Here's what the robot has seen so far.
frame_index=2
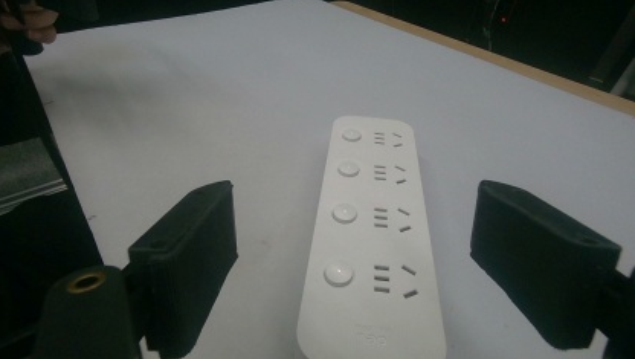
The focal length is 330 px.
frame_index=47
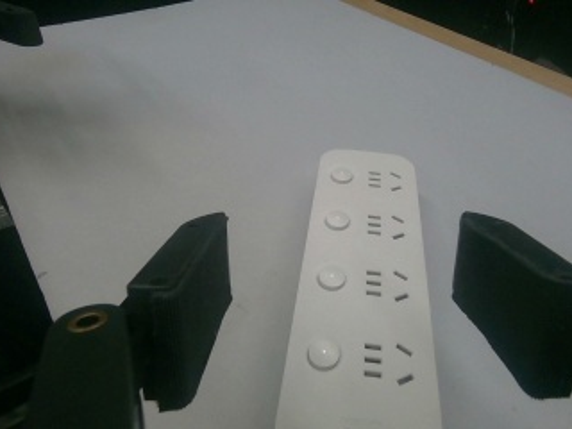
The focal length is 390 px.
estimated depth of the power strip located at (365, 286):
0.199 m
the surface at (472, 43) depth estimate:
0.500 m
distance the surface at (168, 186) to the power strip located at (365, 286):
0.175 m
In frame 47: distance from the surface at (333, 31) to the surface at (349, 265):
0.414 m
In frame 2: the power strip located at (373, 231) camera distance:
0.192 m
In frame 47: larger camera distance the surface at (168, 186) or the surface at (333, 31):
The surface at (333, 31)
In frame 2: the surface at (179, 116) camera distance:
0.332 m
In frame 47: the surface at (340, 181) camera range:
0.255 m
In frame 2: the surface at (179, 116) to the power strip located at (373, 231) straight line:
0.240 m
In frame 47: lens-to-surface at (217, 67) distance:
0.440 m
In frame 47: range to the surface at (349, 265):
0.209 m
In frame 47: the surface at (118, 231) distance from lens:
0.268 m
